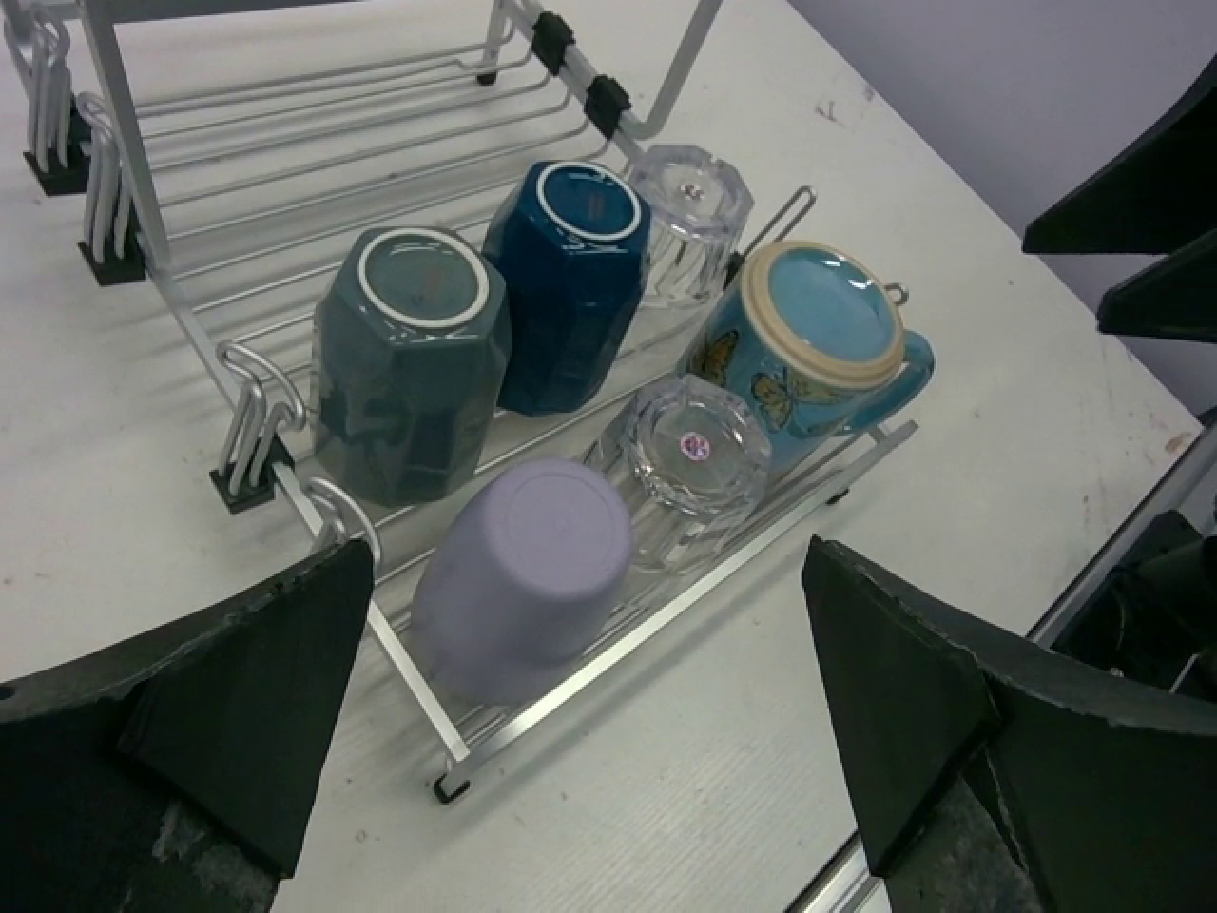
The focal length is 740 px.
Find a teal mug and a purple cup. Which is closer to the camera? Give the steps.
Teal mug: at (805, 337), depth ≈ 31.5 cm
Purple cup: at (521, 581), depth ≈ 23.5 cm
Compare the depths: 23.5 < 31.5
Closer: purple cup
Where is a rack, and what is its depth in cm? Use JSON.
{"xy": [248, 185], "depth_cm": 45.9}
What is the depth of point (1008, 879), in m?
0.080
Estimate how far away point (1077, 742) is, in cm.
6.8
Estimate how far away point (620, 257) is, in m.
0.315
